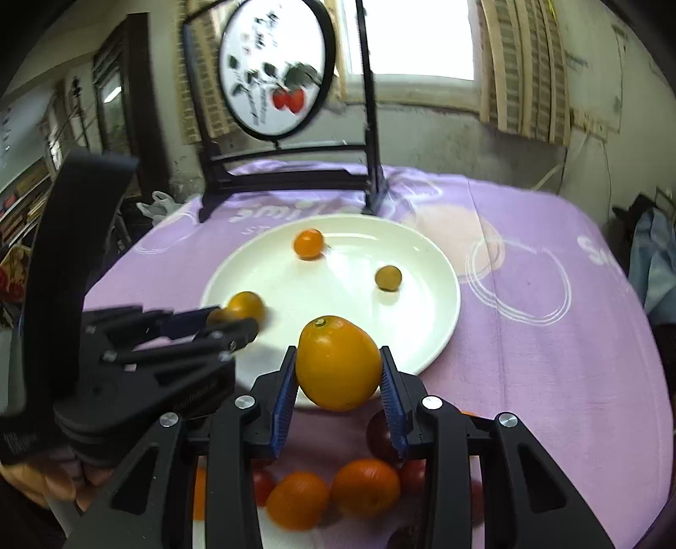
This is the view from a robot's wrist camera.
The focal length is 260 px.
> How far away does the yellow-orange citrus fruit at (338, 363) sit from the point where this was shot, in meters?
0.094
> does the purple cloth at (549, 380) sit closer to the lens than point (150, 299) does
Yep.
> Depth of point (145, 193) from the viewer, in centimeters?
112.8
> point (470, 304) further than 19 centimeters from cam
Yep.
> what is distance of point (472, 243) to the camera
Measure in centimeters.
30.4
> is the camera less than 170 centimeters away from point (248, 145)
Yep.
